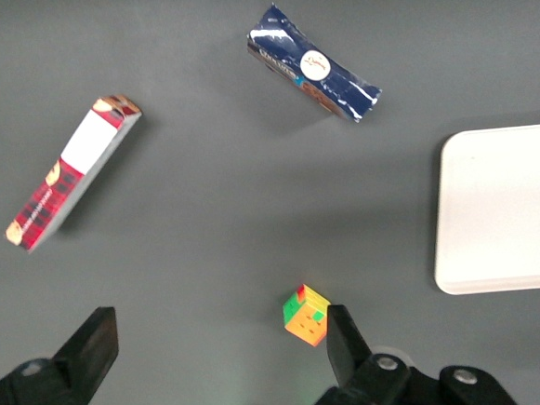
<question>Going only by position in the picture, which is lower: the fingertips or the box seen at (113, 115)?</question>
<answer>The fingertips</answer>
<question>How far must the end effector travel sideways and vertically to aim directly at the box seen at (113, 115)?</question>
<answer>Left 14.5 centimetres, then up 9.6 centimetres</answer>
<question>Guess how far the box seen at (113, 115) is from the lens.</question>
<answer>About 43.4 centimetres</answer>
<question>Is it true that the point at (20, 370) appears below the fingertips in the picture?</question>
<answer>Yes</answer>
